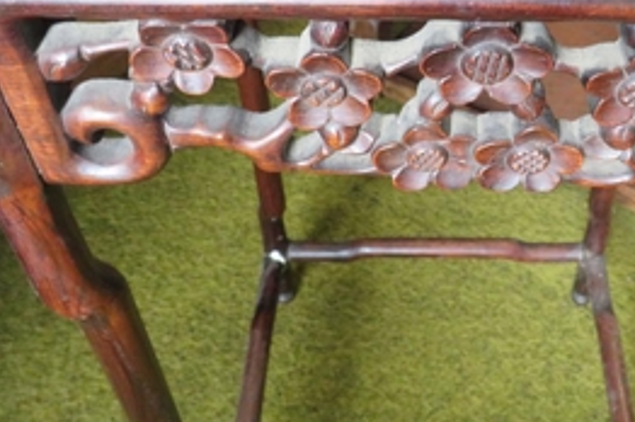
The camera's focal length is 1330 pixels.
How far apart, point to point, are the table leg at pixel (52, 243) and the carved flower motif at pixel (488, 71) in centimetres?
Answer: Approximately 18.1 centimetres.
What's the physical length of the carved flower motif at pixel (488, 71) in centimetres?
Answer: Approximately 4.4 centimetres.
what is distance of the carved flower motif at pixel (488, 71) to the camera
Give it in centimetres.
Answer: Approximately 46.3 centimetres.
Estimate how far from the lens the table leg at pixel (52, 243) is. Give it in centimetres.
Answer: Approximately 50.3 centimetres.
